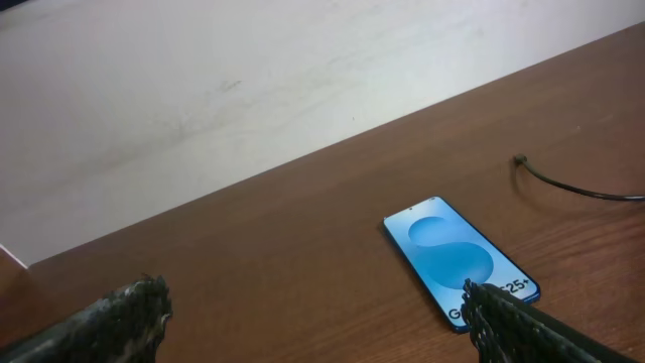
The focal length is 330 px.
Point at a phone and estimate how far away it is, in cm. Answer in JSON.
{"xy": [450, 253], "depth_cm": 30.6}
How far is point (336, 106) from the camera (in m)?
0.61
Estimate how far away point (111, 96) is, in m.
0.54
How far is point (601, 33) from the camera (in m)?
0.62
